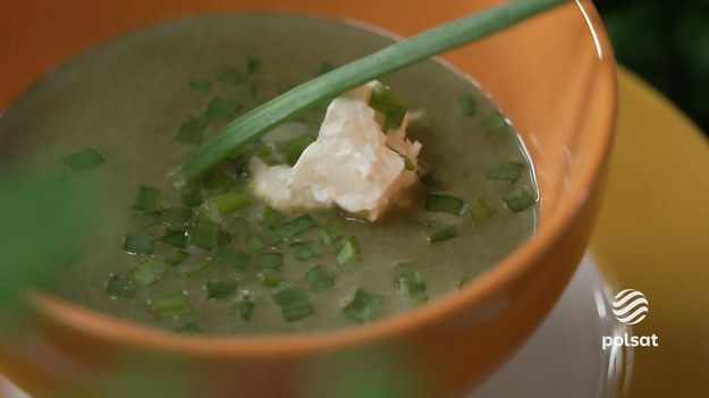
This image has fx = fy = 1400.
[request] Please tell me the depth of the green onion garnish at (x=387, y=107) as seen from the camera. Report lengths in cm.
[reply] ~29.4cm
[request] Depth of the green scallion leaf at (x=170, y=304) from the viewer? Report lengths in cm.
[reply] ~27.4cm
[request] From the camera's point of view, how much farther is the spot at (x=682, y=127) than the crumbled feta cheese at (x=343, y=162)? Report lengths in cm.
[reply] ~5.0cm
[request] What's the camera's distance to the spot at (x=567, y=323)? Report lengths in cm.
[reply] ~29.9cm
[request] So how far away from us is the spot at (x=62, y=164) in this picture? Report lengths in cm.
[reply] ~30.7cm
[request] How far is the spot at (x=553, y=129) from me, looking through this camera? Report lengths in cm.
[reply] ~30.5cm
